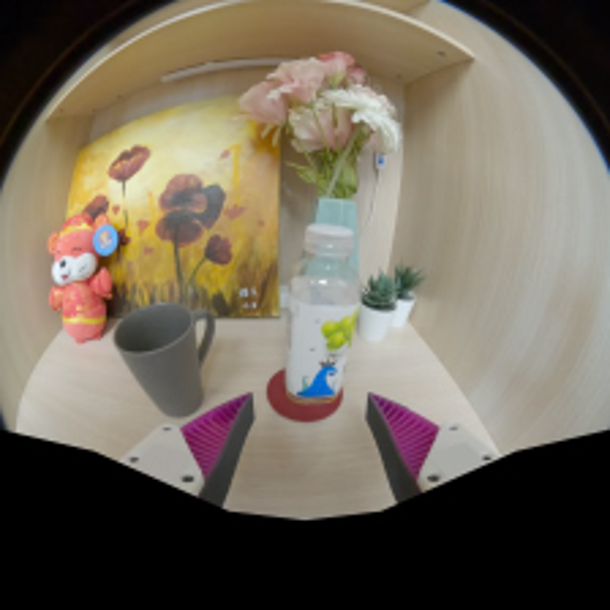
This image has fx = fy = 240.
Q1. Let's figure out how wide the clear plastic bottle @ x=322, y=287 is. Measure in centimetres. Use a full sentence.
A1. The clear plastic bottle @ x=322, y=287 measures 5.4cm across.

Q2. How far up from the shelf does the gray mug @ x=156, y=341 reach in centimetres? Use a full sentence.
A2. The gray mug @ x=156, y=341 rises 10.7cm from the shelf.

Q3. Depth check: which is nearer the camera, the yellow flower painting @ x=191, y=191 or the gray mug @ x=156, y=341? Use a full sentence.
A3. Of the yellow flower painting @ x=191, y=191 and the gray mug @ x=156, y=341, the shallower in depth is the gray mug.

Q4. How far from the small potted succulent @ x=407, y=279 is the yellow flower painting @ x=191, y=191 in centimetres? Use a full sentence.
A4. The distance separating the yellow flower painting @ x=191, y=191 and the small potted succulent @ x=407, y=279 is roughly 37.9cm.

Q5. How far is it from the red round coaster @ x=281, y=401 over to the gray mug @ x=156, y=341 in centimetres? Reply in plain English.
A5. Straight-line distance, the red round coaster @ x=281, y=401 to the gray mug @ x=156, y=341: 15.9cm.

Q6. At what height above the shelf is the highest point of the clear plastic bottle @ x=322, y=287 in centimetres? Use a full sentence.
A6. Measured up from the shelf, the highest point of the clear plastic bottle @ x=322, y=287 is at 18.5cm.

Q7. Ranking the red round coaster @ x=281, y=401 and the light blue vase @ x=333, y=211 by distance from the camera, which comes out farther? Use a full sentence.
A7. Measured from the camera, the farther of the red round coaster @ x=281, y=401 and the light blue vase @ x=333, y=211 is the light blue vase.

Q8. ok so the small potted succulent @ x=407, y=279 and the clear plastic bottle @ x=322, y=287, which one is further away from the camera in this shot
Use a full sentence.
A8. Between the small potted succulent @ x=407, y=279 and the clear plastic bottle @ x=322, y=287, the greater distance from the camera belongs to the small potted succulent.

